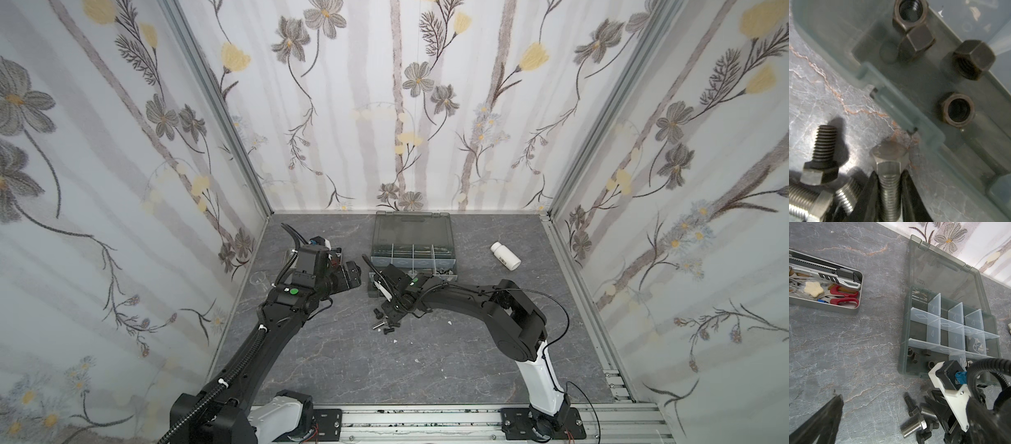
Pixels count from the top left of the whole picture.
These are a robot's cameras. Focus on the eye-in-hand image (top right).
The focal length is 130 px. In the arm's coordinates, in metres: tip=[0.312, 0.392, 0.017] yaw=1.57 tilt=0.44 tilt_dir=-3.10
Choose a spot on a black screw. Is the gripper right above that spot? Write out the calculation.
Black screw: pixel (822, 154)
Where the gripper would land: (888, 179)
Error right in the image ≈ -0.043 m
Error up in the image ≈ 0.022 m
Image right, in the arm's axes = (cos(yaw), sin(yaw)) = (cos(1.57), sin(1.57)) = (0.001, 1.000)
Image up, in the arm's axes = (-sin(yaw), cos(yaw)) = (-1.000, 0.001)
Move = error right × image right + error up × image up = -0.043 × (0.001, 1.000) + 0.022 × (-1.000, 0.001) = (-0.022, -0.043) m
Goal = tip + move = (0.312, 0.392) + (-0.022, -0.043) = (0.290, 0.349) m
Distance to move = √((-0.022)² + (-0.043)²) = 0.048 m
Lined up (within 0.02 m)? 0.048 ≥ 0.02, so no
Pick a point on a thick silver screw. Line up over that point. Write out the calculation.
Thick silver screw: pixel (793, 200)
Where the gripper would land: (888, 179)
Error right in the image ≈ -0.066 m
Error up in the image ≈ -0.011 m
Image right, in the arm's axes = (cos(yaw), sin(yaw)) = (cos(1.57), sin(1.57)) = (0.001, 1.000)
Image up, in the arm's axes = (-sin(yaw), cos(yaw)) = (-1.000, 0.001)
Move = error right × image right + error up × image up = -0.066 × (0.001, 1.000) + (-0.011) × (-1.000, 0.001) = (0.011, -0.066) m
Goal = tip + move = (0.312, 0.392) + (0.011, -0.066) = (0.323, 0.326) m
Distance to move = √(0.011² + (-0.066)²) = 0.067 m
Lined up before the move (within 0.02 m)? 0.067 ≥ 0.02, so no
